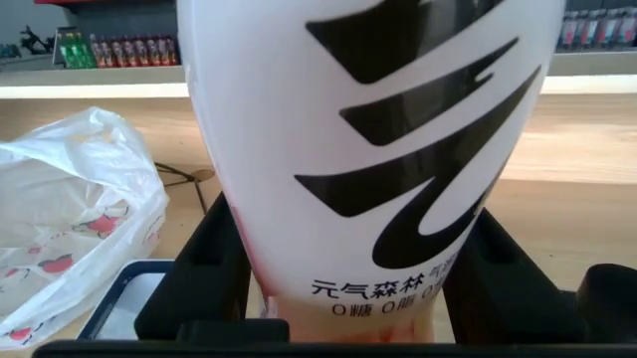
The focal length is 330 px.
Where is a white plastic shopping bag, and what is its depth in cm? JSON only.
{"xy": [85, 199], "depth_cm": 50.1}
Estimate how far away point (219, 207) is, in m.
0.098
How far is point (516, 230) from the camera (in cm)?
38.7
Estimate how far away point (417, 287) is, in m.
0.075
